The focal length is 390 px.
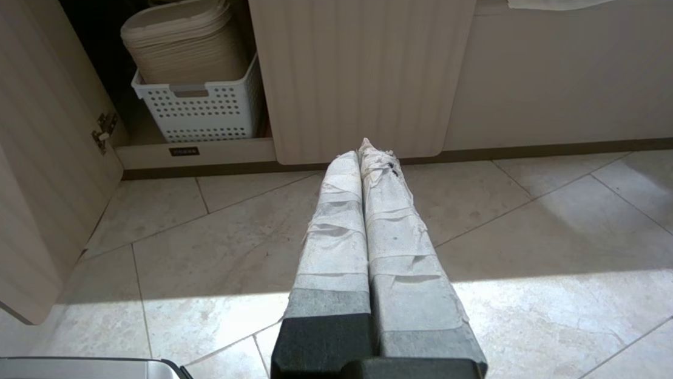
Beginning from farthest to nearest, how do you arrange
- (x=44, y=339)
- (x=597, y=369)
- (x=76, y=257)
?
(x=76, y=257) > (x=44, y=339) > (x=597, y=369)

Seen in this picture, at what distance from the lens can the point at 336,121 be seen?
89.0cm

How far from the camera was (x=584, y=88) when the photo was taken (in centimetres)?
88.1

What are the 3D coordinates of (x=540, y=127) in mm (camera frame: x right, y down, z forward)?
(502, -154, 959)

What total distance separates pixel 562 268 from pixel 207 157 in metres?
0.84

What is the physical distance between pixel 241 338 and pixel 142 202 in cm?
46.1

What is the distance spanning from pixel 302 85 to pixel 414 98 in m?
0.25

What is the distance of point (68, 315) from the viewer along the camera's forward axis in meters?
0.78

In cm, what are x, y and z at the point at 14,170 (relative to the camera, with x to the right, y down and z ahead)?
(-55.5, -3.2, 65.1)

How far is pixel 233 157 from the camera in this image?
980 millimetres

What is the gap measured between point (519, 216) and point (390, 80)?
1.427 ft

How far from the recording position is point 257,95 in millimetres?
930

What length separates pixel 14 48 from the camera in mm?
645

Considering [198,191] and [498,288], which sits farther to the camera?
[198,191]

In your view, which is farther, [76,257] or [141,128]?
[141,128]

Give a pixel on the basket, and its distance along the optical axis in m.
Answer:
[202, 109], 0.886 m

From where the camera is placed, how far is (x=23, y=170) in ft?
2.20

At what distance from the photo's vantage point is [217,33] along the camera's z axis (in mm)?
785
